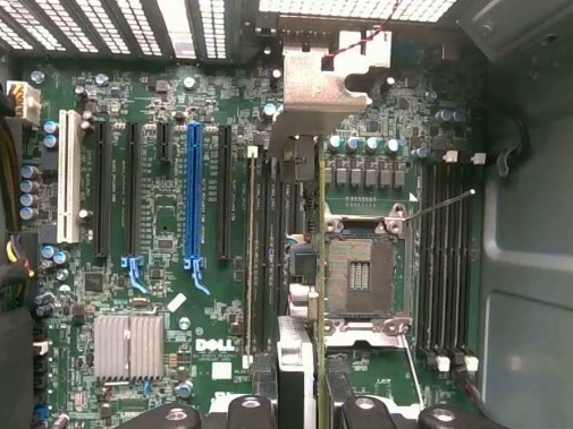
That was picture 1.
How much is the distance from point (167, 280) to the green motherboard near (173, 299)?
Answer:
Around 1.3cm.
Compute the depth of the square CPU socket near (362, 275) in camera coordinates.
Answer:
The camera is 31.5cm from the square CPU socket near (362, 275).
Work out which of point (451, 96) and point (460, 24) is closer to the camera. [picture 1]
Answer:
The closer one is point (460, 24).
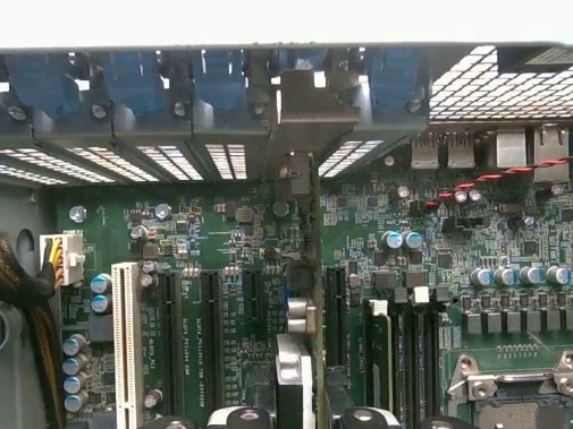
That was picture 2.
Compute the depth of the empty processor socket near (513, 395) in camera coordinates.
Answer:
Somewhere near 22.8cm.
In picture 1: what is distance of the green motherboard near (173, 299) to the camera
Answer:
It's 30.1cm away.
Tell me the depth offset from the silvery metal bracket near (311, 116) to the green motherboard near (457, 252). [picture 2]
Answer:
11.4cm farther.
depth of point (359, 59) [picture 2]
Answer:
Roughly 11.2cm from the viewpoint.
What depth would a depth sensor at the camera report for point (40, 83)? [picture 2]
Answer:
Roughly 10.1cm.
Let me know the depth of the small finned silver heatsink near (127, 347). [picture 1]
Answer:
I'd say 29.0cm.
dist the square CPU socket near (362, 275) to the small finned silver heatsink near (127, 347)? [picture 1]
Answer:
16.7cm
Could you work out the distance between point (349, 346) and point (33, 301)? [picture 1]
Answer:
roughly 21.2cm
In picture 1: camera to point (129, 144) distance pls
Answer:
Approximately 29.6cm.
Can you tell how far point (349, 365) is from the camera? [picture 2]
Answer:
I'd estimate 22.3cm.
